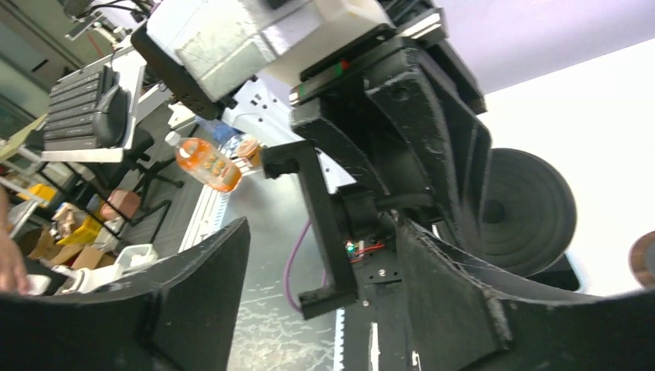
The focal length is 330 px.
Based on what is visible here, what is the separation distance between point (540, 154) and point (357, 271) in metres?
0.34

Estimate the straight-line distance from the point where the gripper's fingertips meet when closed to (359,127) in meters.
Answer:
0.06

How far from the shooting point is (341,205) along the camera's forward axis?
15.0cm

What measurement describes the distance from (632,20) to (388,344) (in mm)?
681

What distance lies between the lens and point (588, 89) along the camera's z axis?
546 millimetres

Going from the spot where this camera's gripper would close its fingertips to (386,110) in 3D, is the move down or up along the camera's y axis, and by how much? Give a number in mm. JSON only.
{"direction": "up", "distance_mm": 49}

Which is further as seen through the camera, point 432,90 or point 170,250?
point 170,250

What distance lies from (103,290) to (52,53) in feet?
19.50

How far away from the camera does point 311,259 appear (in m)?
0.61

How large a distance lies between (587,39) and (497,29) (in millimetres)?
164

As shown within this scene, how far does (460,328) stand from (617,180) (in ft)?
1.70

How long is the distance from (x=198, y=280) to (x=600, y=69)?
716 millimetres

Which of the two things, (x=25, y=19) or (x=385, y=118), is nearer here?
(x=385, y=118)

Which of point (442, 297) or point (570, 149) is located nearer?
point (442, 297)

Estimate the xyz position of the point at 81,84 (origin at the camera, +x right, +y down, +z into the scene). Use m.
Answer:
(-0.456, -0.190, 0.617)

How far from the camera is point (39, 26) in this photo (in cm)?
421.0

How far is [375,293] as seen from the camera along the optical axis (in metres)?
0.52

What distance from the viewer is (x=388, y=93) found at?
0.13 m

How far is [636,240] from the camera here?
0.39 metres

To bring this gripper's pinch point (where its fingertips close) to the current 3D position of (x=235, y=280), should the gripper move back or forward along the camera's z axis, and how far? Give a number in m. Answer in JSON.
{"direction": "back", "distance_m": 0.029}

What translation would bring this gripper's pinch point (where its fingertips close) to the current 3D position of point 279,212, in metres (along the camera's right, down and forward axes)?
(-0.099, 0.039, 0.588)

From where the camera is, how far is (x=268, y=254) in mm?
678

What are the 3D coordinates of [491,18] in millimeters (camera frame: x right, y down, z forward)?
(297, -301, 594)

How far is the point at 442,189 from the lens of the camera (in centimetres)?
16.2

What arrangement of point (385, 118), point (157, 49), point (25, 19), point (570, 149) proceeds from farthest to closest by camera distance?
1. point (25, 19)
2. point (570, 149)
3. point (157, 49)
4. point (385, 118)

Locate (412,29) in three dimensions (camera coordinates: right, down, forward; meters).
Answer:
(0.035, -0.063, 0.134)

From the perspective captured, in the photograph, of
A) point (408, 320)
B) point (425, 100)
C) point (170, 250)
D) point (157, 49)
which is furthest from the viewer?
point (170, 250)
